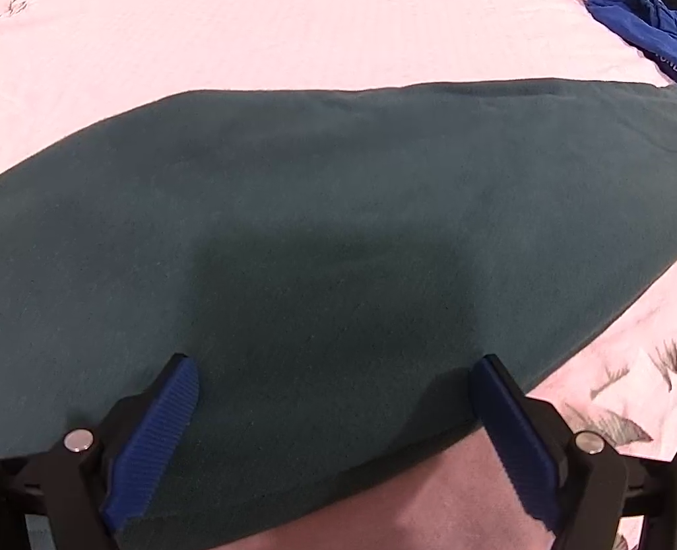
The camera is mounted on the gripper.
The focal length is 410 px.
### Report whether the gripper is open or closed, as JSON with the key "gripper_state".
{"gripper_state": "open"}

### How far from the camera would you say the point at (x=227, y=388) is?
11.3 centimeters

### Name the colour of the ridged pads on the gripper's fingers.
Blue

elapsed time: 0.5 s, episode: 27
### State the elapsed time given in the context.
0.5 s

### Do you think the point at (x=536, y=5) or the point at (x=473, y=496) is closer to the camera?
the point at (x=473, y=496)

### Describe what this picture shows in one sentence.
A two-fingered gripper is held over a dark green cloth lying on a pink sheet with a plant-like print, with a bit of blue fabric in the top right corner.

### When you look at this picture and think about how far things are from the camera, which would you say is nearer, the pink floral bedsheet at (x=266, y=4) or the point at (x=164, y=94)?
the point at (x=164, y=94)

### How far is the point at (x=164, y=94) from the pink floral bedsheet at (x=266, y=4)?
11.8 centimeters

